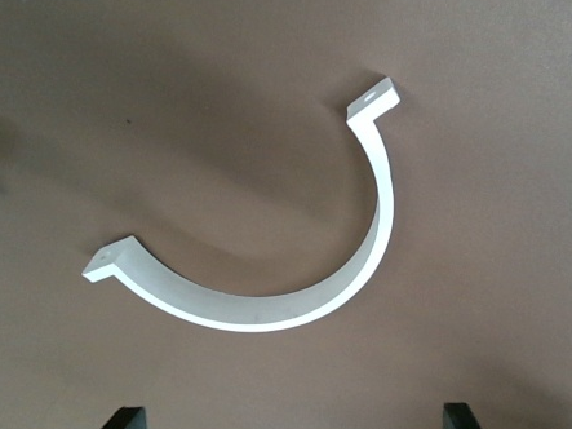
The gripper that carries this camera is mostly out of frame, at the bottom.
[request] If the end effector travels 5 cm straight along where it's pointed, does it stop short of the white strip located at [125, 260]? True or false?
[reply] true
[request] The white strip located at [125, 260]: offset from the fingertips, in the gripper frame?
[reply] left 0.102 m, up 0.034 m, forward 0.115 m
